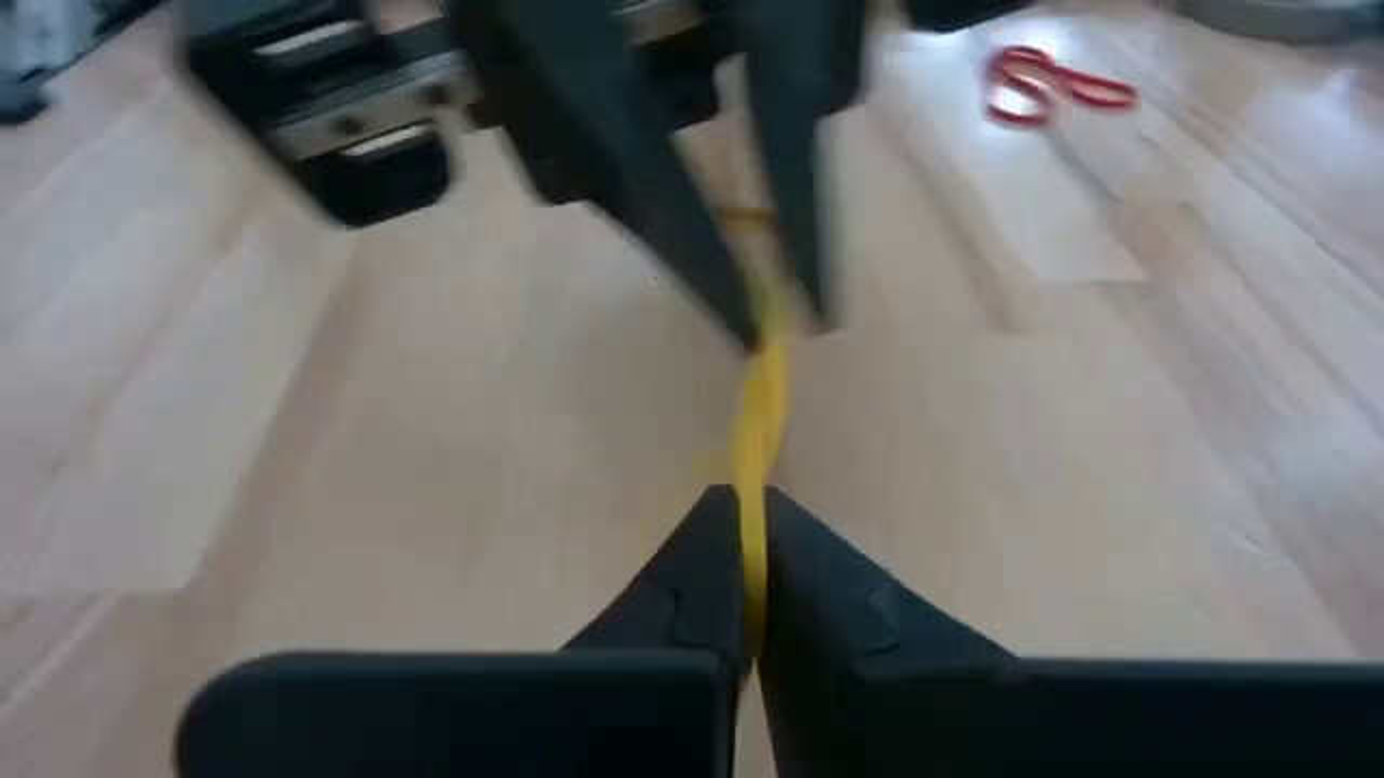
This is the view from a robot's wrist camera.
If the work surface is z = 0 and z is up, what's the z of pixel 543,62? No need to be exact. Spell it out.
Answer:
Ten centimetres
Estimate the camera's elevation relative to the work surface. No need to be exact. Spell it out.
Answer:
Fourteen centimetres
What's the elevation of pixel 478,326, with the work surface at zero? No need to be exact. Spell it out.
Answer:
Zero centimetres
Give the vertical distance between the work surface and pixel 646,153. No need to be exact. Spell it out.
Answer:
Nine centimetres
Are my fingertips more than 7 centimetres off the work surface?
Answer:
No
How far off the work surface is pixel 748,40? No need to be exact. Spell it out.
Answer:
Ten centimetres
